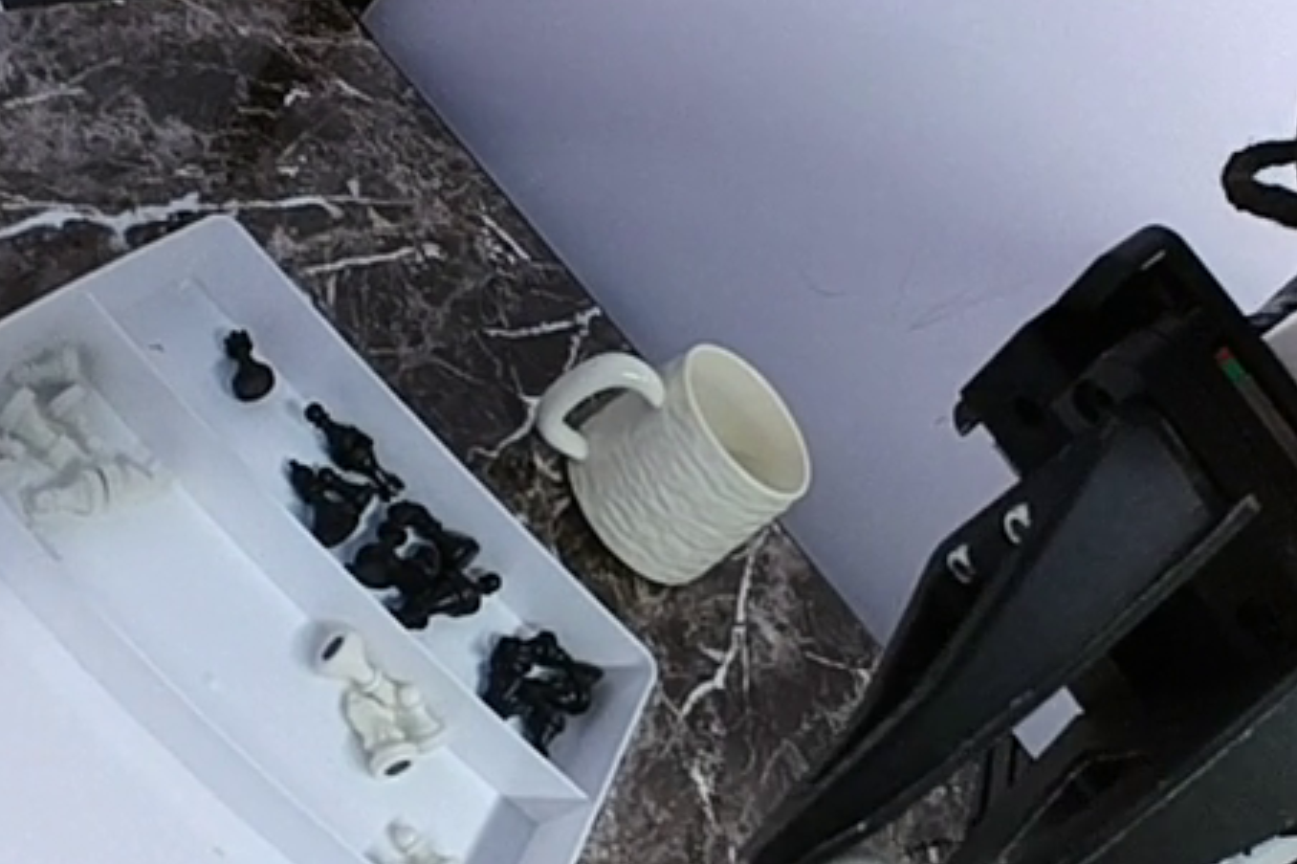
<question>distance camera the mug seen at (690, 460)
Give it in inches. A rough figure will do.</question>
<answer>18 in</answer>
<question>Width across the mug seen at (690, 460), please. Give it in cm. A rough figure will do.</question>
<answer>12 cm</answer>
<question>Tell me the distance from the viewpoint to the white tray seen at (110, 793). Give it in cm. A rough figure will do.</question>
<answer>24 cm</answer>
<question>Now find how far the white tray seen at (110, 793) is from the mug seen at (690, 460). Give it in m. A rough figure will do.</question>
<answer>0.29 m</answer>
